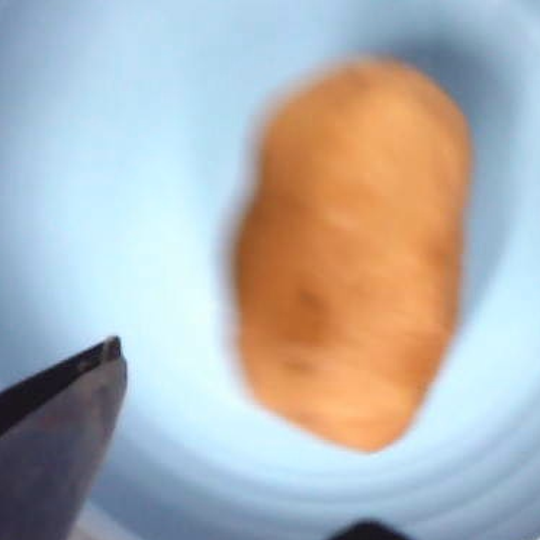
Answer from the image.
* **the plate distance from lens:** 18.8 centimeters
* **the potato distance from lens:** 14.4 centimeters
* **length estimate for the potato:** 9.3 centimeters
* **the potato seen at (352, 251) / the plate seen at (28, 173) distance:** 10.5 centimeters
